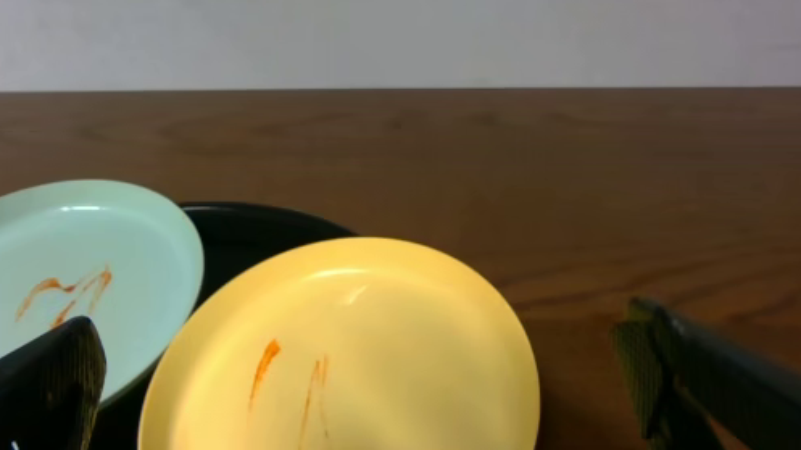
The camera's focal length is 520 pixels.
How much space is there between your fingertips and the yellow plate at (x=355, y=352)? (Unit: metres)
0.190 m
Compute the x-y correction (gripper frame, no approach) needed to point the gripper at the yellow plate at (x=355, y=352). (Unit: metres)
right by 0.005 m and down by 0.134 m
